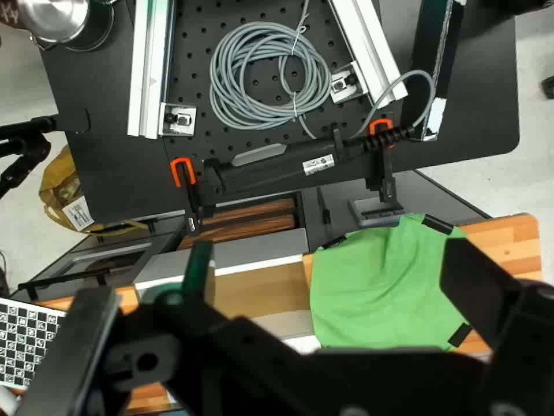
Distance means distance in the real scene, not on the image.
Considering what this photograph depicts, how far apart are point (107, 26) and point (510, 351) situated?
730mm

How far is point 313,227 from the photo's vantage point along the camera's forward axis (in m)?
0.937

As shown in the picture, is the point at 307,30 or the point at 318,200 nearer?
the point at 307,30

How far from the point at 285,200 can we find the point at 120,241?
52.0cm

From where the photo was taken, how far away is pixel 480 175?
4.273ft

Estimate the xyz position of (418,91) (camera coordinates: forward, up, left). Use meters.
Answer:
(0.657, 0.178, -0.216)

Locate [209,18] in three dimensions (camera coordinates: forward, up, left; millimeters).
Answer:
(659, 296, 105)

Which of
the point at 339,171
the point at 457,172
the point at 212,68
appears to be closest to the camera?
the point at 212,68

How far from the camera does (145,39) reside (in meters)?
0.649

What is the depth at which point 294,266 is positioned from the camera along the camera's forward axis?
0.887 m

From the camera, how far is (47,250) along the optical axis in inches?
58.96

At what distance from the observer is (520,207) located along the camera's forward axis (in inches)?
51.98

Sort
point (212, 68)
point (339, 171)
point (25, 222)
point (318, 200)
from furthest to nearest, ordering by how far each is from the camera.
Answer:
1. point (25, 222)
2. point (318, 200)
3. point (339, 171)
4. point (212, 68)

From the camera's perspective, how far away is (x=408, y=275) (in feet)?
2.567

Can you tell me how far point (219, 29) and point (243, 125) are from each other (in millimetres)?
152

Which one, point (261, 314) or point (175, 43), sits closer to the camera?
point (175, 43)

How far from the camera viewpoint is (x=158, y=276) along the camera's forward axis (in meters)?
0.867

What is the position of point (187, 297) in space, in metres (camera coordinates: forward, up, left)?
(0.114, -0.024, 0.024)

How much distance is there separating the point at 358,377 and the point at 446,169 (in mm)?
1321

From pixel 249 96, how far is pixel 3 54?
111.1cm

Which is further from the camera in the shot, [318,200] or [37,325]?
[318,200]

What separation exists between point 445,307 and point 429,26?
0.486 metres

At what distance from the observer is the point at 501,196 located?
1.314m
